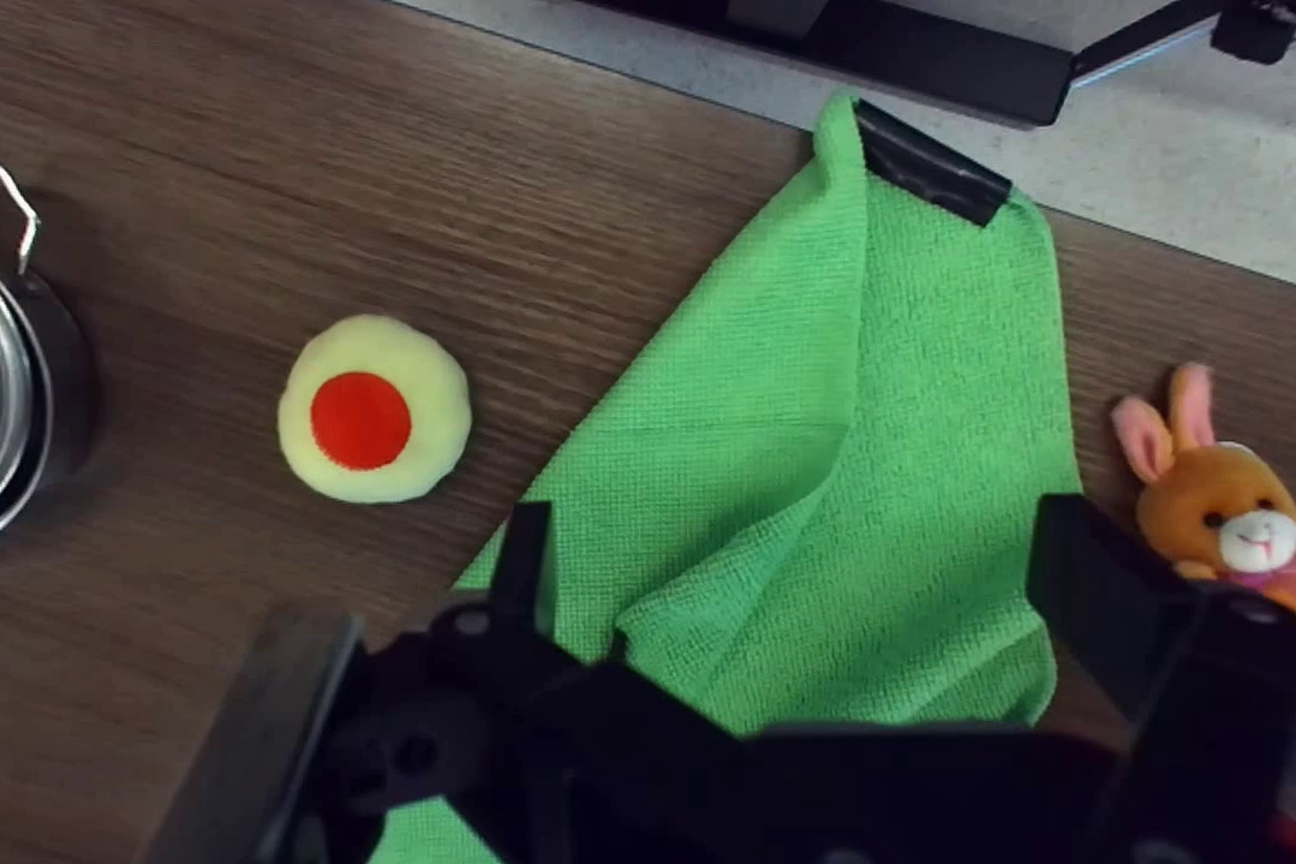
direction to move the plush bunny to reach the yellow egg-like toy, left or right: left
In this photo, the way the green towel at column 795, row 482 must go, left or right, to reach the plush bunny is right.
